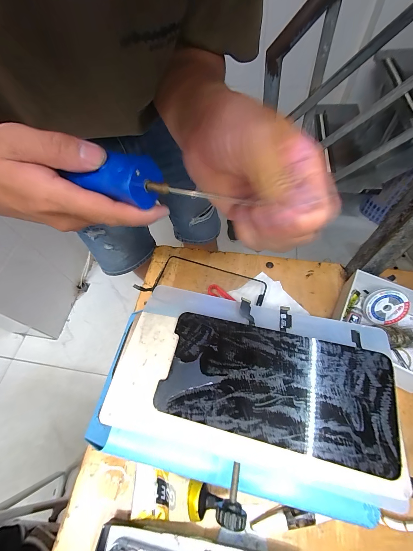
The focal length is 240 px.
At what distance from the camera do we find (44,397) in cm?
93.7

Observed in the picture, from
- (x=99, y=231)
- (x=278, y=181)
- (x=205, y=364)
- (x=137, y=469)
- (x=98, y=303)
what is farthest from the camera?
(x=98, y=303)

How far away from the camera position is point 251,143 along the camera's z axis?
0.15 m

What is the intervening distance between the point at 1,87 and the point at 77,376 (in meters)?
1.01

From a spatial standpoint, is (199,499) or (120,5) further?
(199,499)

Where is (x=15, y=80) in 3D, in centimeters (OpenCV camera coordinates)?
(-16.1, -16.4, 20.5)

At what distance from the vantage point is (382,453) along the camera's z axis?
14.1 cm

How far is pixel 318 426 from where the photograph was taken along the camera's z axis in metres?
0.15

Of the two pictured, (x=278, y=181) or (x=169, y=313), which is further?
(x=169, y=313)

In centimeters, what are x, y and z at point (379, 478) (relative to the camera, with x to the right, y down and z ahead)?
(9.7, 11.3, 13.6)

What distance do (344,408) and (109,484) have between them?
24.7 centimetres

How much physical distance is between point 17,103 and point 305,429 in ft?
1.16

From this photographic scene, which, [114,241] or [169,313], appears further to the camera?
[114,241]

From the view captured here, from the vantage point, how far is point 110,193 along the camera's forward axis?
185mm

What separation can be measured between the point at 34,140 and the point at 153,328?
0.16 m

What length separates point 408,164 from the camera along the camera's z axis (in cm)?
88.9

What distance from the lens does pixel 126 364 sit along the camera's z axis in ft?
0.59

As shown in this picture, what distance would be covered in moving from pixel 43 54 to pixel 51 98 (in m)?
0.04

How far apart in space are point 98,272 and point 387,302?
4.039 feet

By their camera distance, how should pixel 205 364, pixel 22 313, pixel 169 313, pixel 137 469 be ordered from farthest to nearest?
pixel 22 313
pixel 137 469
pixel 169 313
pixel 205 364

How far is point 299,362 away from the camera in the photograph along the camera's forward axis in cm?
16.9

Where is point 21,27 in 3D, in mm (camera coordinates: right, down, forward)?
(-133, -178, 174)

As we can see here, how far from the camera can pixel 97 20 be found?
0.614ft
